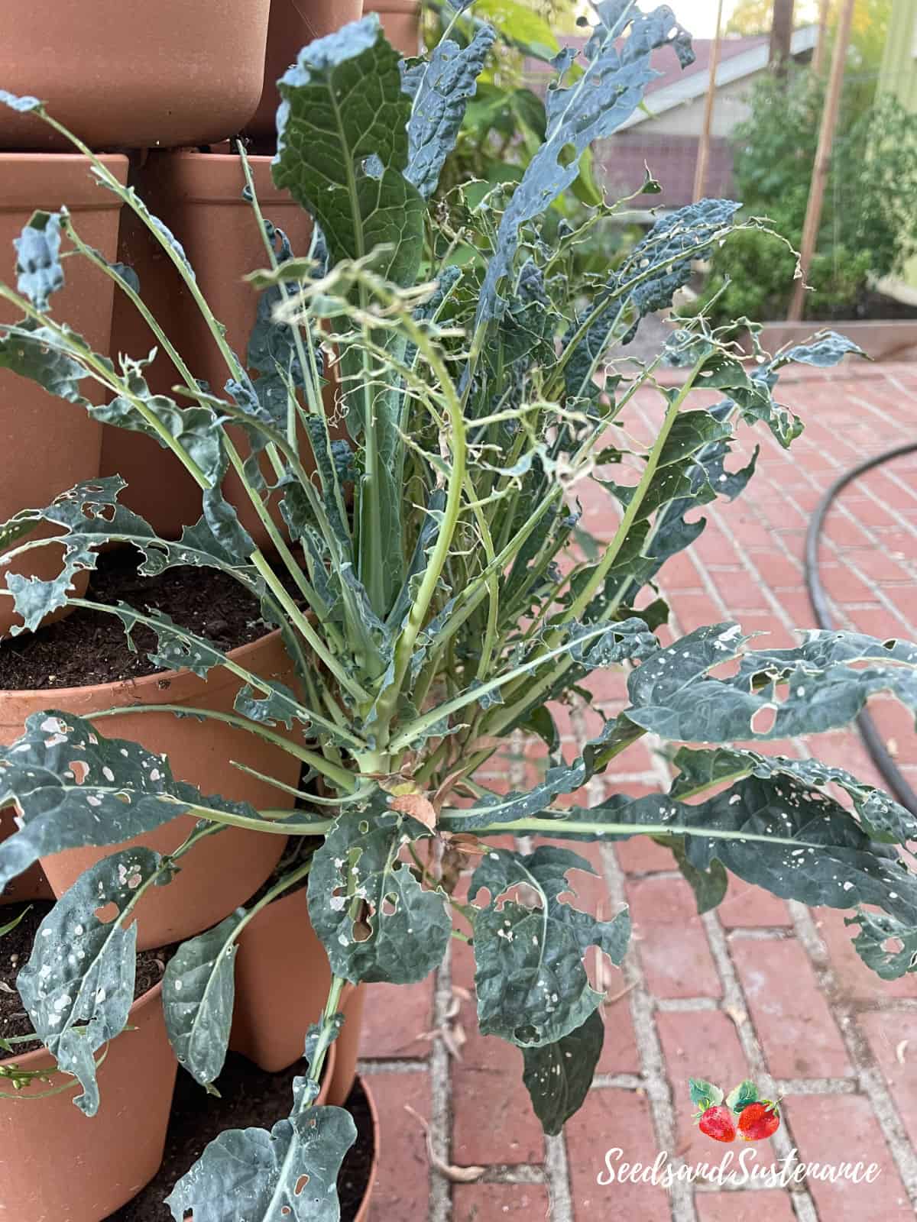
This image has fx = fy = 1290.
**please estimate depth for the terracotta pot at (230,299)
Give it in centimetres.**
86.3 centimetres.

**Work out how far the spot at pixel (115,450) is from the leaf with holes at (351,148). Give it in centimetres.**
33.3 centimetres.

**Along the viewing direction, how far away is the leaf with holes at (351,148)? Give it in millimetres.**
661 millimetres.

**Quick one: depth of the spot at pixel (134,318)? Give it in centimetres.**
86.8 centimetres.

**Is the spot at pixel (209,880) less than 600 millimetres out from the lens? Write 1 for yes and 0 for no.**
0

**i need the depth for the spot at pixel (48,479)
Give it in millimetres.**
796 millimetres.

